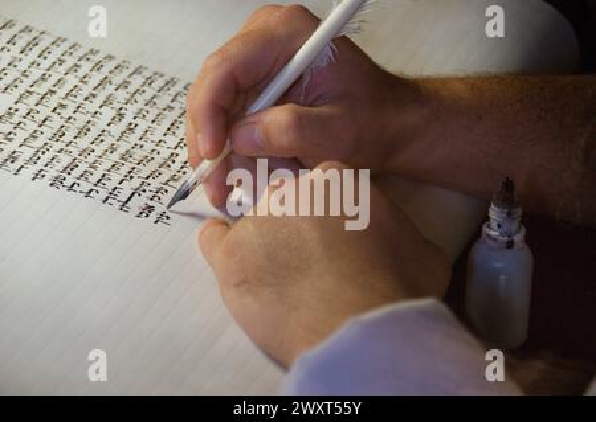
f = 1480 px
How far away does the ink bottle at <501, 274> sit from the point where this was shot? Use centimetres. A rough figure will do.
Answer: 73
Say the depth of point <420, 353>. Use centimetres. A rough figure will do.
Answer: 67
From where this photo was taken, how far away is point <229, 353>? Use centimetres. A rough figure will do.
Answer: 72
